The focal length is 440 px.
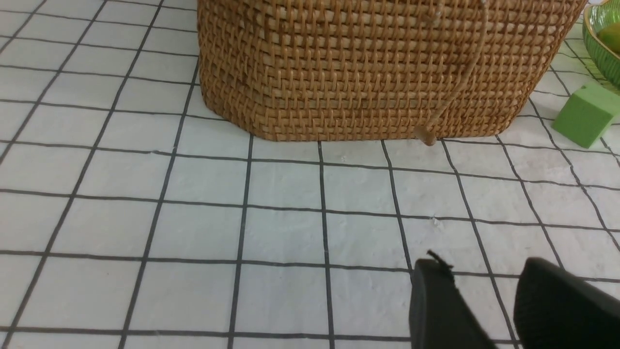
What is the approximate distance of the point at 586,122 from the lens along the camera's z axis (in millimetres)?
351

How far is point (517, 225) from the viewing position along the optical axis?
28.9cm

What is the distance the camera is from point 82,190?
26.0 centimetres

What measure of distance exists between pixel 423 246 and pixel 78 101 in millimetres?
257

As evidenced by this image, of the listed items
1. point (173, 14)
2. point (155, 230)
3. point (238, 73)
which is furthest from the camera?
point (173, 14)

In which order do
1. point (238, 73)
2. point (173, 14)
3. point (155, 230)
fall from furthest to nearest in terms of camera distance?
point (173, 14), point (238, 73), point (155, 230)

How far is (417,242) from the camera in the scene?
0.876 feet

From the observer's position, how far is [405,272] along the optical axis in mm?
251

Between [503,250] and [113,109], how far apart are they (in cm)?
27.9

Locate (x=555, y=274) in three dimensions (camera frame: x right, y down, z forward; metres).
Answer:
(0.057, 0.022, 0.103)

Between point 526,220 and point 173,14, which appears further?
point 173,14

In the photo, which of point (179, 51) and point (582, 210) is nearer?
point (582, 210)

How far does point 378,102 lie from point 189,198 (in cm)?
14.0

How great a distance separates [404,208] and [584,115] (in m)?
0.183

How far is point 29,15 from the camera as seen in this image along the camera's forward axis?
1.249 ft

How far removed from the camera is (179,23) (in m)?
0.403

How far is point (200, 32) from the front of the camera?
0.970 ft

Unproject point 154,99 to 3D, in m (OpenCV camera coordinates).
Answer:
(-0.117, -0.060, 0.326)

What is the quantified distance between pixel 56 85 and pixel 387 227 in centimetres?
25.9

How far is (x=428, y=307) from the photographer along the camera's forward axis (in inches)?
3.51

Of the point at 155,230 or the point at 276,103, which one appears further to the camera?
the point at 276,103

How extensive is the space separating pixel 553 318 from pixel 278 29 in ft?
0.675

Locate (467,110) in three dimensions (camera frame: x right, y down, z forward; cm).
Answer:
(11.5, -5.1, 32.4)
